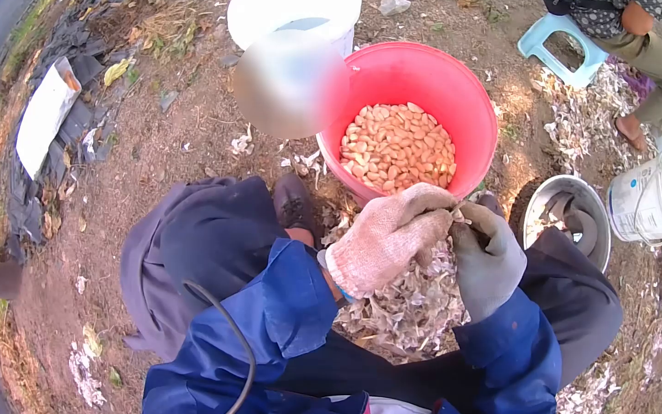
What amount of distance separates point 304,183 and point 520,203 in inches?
25.33

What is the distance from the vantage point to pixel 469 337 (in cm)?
29.2

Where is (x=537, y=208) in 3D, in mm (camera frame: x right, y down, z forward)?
(608, -2, 678)

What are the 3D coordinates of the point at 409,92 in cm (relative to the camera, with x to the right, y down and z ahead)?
(17.0, -25.8, 58.0)

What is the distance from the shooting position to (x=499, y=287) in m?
0.25

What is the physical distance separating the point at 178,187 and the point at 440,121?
75.0 cm

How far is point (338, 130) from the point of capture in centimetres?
66.3

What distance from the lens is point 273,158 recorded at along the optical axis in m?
0.81

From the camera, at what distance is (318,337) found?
30.3 centimetres

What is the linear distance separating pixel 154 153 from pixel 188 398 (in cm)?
86.4

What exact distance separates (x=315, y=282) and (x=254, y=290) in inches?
2.86

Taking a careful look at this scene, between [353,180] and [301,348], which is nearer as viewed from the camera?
[301,348]

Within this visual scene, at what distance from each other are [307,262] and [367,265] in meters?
0.07

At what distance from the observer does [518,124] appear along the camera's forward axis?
731 mm

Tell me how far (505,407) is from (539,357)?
0.257 feet

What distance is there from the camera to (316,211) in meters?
0.78

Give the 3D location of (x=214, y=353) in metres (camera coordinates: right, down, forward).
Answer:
(-0.131, 0.155, 0.258)

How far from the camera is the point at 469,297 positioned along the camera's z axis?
0.908 feet

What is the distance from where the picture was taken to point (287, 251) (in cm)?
30.9
